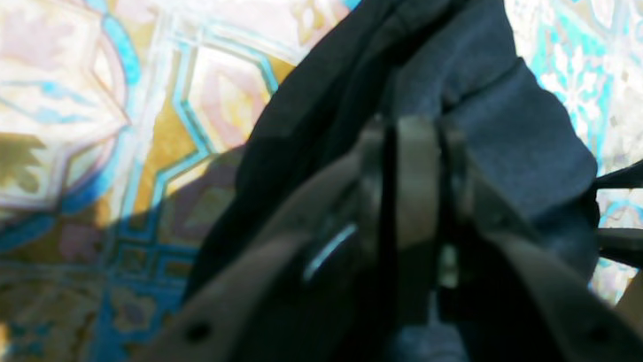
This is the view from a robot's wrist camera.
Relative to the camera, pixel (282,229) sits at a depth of 3.5 in.
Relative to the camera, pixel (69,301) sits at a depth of 5.9 in.
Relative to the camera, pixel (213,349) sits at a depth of 2.6 in.
